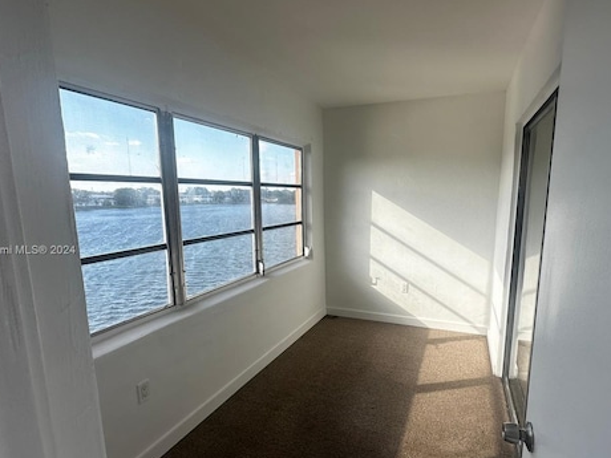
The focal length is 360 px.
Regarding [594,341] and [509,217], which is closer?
[594,341]

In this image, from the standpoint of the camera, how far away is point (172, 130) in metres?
2.18

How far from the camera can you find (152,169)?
211 cm

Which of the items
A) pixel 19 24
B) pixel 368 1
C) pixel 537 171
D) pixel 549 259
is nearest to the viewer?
pixel 19 24

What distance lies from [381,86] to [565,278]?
9.48ft

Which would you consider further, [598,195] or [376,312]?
[376,312]

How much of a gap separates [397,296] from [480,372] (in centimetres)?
129

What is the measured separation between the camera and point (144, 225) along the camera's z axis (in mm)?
2071

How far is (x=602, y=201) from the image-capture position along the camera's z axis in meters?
0.61

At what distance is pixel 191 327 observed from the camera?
226cm

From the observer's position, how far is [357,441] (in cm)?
208

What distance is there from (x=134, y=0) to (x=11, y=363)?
6.65ft

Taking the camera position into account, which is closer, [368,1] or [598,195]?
[598,195]

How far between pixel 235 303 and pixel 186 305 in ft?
1.37

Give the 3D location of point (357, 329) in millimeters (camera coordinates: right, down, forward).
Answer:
(594, 1122, 3847)

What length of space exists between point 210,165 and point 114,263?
934 millimetres

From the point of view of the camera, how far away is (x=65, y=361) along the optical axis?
49cm

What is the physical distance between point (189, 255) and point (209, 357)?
0.71 metres

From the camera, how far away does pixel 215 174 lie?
8.47 ft

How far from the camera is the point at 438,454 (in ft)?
6.36

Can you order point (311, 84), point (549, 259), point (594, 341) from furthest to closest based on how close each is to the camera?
point (311, 84)
point (549, 259)
point (594, 341)

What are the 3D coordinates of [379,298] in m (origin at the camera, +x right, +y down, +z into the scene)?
(0.88, 0.82, 4.08)

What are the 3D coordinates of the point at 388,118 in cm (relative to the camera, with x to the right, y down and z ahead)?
(90, -116, 384)
